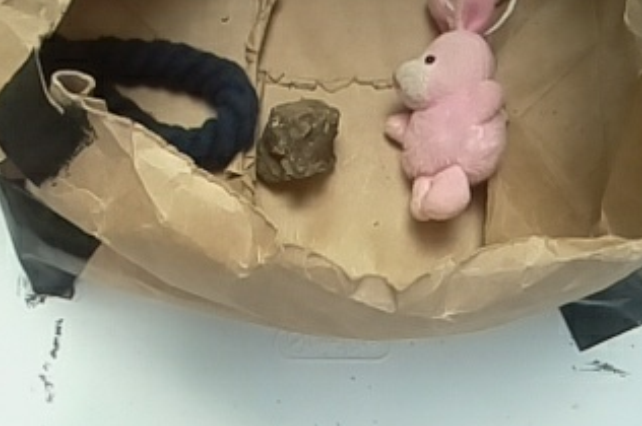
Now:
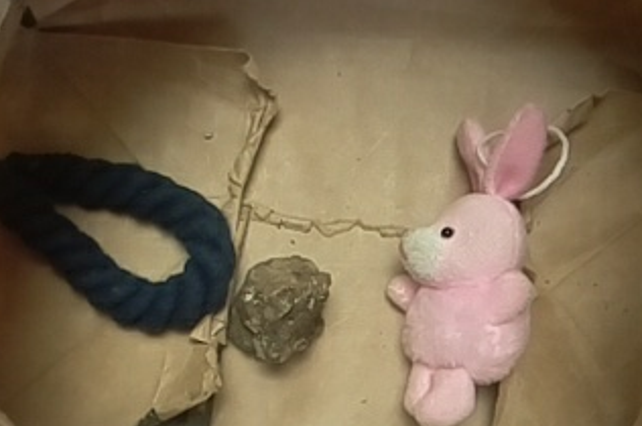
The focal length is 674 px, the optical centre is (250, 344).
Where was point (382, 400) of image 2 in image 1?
[391, 222]
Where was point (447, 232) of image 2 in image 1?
[430, 59]
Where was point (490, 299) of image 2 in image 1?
[471, 104]
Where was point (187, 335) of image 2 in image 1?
[225, 169]
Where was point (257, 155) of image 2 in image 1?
[266, 29]
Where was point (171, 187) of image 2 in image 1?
[199, 53]
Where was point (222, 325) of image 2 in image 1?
[252, 161]
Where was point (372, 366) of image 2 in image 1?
[380, 191]
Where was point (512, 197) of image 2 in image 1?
[478, 31]
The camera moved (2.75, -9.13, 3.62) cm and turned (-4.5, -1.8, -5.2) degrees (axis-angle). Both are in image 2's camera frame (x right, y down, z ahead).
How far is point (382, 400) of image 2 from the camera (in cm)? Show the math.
Same point in image 1: (391, 222)
Lens distortion: small
Corrected for the turn = (391, 222) rotated by (4.5, 1.8, 5.2) degrees = (429, 180)
Parallax in y = 180 - 400 = -220 px
Pixels from centre = 180 - 344 = -164 px
Depth = (focal length * move down - pixels from centre * move ahead) / parallax = (674 * (-9.13) - (-164) * 3.62) / (-220) = (-6153.62 - (-593.68)) / (-220) = -5559.94 / (-220) = 25.3 cm
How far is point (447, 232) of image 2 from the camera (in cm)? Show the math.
Same point in image 1: (430, 59)
Lens distortion: small
Corrected for the turn = (430, 59) rotated by (4.5, 1.8, 5.2) degrees = (489, 11)
Parallax in y = 11 - 232 = -221 px
Pixels from centre = 11 - 344 = -333 px
Depth = (focal length * move down - pixels from centre * move ahead) / parallax = (674 * (-9.13) - (-333) * 3.62) / (-221) = (-6153.62 - (-1205.46)) / (-221) = -4948.16 / (-221) = 22.4 cm
